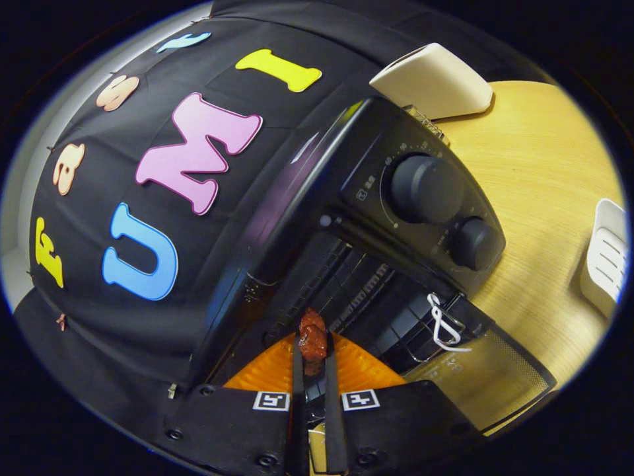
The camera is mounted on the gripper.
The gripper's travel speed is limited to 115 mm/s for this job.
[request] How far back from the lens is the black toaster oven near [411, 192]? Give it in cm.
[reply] 8.5 centimeters
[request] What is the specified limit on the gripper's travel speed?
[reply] 115 mm/s.
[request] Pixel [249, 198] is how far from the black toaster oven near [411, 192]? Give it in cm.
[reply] 55.5 centimeters
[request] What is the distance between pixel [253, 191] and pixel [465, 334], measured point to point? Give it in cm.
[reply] 59.0 centimeters
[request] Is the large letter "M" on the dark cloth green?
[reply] No, it is pink.
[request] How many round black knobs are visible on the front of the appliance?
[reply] There are two round black knobs.
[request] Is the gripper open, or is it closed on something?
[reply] Closed on a reddish-brown item.
